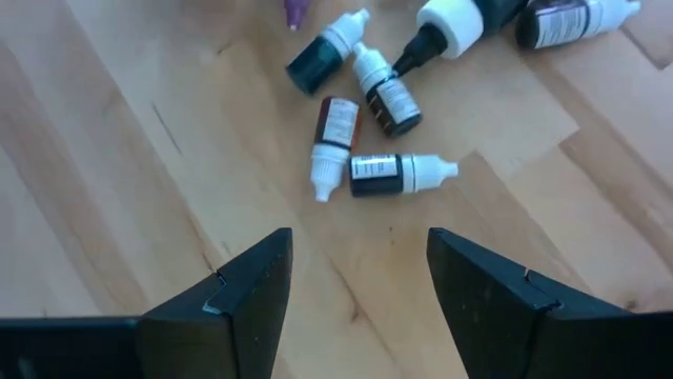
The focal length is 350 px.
Alignment to the printed white label located at [342, 115], two components please: lateral and vertical. Round it. Say it as you would aloud.
left one centimetre, then up three centimetres
How far are you from the white cap located at [330, 156]? Measure from the fingertips. Round it. Say it as you would aloud.
six centimetres
The printed white label located at [342, 115] — depth? Round it. Say it as you would aloud.
sixteen centimetres
